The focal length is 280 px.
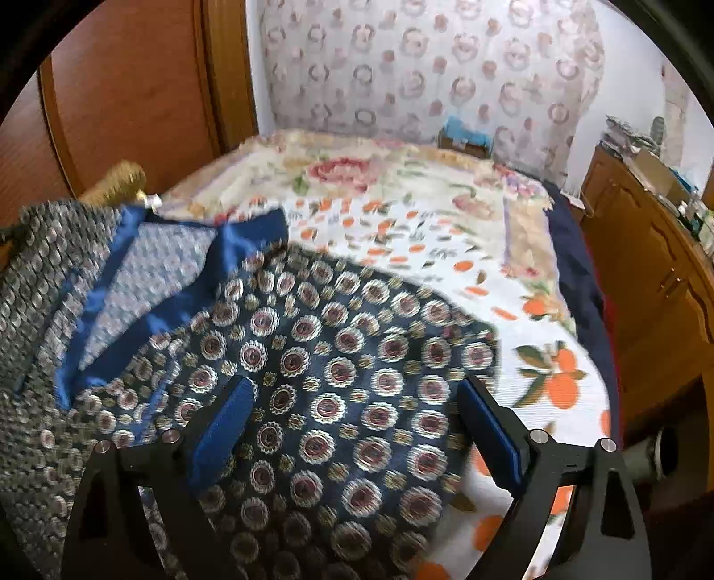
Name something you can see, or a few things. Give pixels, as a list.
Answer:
- wooden cabinet (656, 286)
- satin blue neckline (147, 286)

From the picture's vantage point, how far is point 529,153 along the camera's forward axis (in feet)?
4.137

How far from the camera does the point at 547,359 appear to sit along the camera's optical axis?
14.0 centimetres

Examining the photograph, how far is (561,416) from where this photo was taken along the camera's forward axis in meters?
0.115

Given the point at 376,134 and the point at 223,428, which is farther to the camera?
the point at 376,134

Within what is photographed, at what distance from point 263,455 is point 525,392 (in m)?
0.135

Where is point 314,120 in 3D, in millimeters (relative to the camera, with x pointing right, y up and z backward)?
(-269, 1283, -1622)

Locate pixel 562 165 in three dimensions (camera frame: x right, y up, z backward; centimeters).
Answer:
(127.7, 86.4, -120.3)

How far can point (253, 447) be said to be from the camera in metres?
0.111

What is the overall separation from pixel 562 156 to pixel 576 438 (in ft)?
6.025

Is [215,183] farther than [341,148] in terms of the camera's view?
No

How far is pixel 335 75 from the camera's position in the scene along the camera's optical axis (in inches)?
52.43

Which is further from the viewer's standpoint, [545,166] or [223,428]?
[545,166]

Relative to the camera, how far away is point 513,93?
1049 mm

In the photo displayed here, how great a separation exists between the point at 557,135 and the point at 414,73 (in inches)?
36.23

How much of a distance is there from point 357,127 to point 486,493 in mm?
1940

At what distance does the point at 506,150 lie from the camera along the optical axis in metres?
1.323

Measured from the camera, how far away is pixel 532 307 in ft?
0.599
